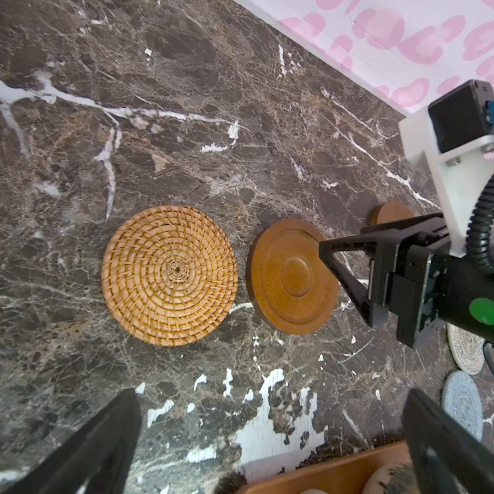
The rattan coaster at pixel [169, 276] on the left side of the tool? Yes
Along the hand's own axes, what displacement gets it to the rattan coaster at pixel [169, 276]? Left 3.0 in, then down 1.2 in, then forward 5.0 in
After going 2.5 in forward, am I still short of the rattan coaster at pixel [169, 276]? Yes
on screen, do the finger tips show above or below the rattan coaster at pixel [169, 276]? Below
